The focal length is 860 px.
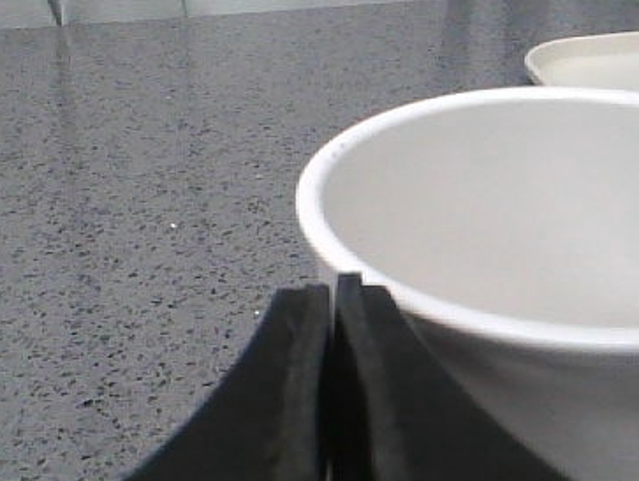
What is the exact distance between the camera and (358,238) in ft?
0.560

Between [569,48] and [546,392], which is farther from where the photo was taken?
[569,48]

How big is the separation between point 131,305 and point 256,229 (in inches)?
2.31

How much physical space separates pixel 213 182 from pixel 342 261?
230mm

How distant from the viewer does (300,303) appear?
0.113 metres

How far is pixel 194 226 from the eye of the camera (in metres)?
0.329

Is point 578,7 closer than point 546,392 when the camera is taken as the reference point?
No

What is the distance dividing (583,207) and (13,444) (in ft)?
0.511

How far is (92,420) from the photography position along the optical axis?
0.784ft

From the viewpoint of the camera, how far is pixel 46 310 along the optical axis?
28.6 centimetres

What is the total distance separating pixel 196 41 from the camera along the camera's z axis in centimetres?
54.5

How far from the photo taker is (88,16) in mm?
598

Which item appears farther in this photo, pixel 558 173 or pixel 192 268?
pixel 192 268

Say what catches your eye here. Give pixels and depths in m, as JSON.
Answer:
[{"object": "table", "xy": [32, 217], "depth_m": 0.346}, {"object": "mug", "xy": [595, 288], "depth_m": 0.187}]

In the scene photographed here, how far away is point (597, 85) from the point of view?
41.9 centimetres

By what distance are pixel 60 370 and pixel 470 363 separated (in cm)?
16.7

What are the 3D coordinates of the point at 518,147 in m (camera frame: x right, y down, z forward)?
(0.043, -0.020, 0.186)

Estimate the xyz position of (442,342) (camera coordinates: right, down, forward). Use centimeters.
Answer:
(1.8, 1.4, 12.5)
